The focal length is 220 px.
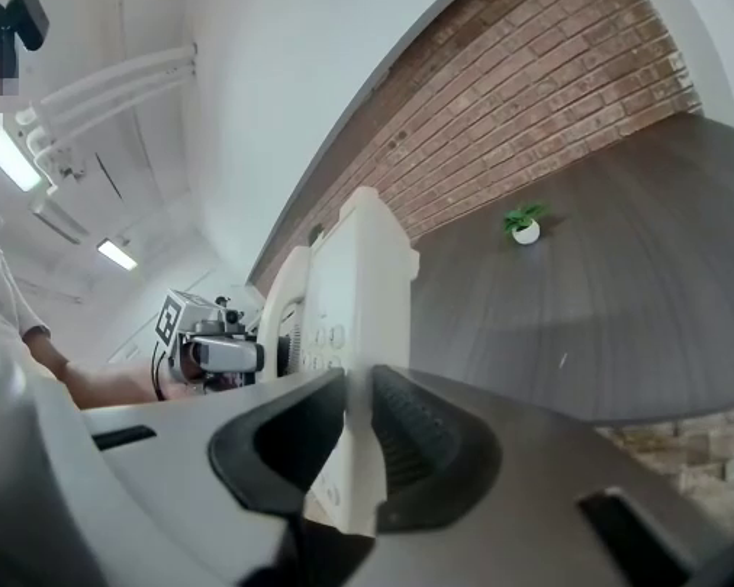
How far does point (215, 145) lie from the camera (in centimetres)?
136.1

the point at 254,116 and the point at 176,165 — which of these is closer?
the point at 254,116

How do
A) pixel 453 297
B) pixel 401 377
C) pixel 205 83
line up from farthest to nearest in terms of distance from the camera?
pixel 205 83 > pixel 453 297 > pixel 401 377

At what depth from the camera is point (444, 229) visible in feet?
3.040

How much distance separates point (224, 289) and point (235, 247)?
1574mm

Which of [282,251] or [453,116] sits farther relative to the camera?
[282,251]

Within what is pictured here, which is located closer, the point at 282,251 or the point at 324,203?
the point at 324,203

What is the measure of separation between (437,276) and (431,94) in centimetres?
67.4

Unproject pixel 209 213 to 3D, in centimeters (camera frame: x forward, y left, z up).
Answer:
(263.3, 230.2, 110.6)

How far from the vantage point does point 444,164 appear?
2.567ft

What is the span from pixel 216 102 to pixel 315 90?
1.010 m

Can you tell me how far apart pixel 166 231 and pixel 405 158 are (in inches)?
176.34

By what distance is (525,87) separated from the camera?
1.389 ft

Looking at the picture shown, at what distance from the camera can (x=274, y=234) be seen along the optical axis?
6.749 feet

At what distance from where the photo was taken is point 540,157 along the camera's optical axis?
1.826 feet

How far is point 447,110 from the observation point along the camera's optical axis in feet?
2.031

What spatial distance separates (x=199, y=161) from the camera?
1.740 meters

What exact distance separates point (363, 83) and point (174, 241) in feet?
15.795

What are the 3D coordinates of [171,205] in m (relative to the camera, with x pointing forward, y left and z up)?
(2.562, 3.082, 1.297)

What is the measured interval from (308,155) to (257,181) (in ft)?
2.195

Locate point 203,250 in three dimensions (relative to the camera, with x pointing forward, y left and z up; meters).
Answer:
(3.726, 3.282, 0.792)

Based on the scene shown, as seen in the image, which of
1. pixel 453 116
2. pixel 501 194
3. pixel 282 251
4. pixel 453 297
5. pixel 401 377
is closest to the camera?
pixel 401 377

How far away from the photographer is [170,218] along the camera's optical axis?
2.823 m
